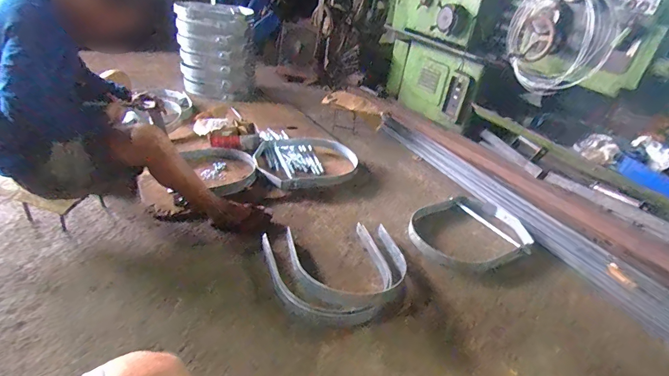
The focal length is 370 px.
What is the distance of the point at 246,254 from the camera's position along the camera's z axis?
4.343 feet

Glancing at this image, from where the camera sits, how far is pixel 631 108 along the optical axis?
6.529ft

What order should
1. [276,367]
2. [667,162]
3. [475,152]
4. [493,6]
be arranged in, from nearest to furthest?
[276,367] → [667,162] → [493,6] → [475,152]

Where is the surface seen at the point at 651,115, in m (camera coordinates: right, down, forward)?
(1.637, -0.375, 1.954)

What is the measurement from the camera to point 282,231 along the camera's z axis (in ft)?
4.72

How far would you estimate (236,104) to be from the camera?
108.13 inches

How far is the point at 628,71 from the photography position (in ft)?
5.03

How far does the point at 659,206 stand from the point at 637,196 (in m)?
0.08

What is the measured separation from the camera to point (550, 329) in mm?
1242

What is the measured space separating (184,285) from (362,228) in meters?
0.68

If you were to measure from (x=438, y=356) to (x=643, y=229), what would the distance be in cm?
120.1

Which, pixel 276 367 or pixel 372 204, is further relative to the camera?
pixel 372 204

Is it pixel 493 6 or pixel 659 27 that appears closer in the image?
pixel 659 27

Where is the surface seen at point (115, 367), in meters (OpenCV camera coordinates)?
(-0.255, 0.210, 0.427)

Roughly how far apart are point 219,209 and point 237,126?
0.64 m

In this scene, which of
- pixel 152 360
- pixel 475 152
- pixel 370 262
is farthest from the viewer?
pixel 475 152

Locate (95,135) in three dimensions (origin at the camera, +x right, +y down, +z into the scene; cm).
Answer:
(-88.7, -19.5, 136.3)

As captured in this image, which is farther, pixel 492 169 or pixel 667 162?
pixel 492 169

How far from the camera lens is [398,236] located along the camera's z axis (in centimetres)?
152.5

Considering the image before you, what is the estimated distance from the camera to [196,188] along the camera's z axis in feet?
5.23

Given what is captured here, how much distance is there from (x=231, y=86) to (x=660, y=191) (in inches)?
98.96

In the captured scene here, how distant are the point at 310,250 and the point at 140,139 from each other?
2.619ft

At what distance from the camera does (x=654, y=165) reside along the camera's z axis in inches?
63.56
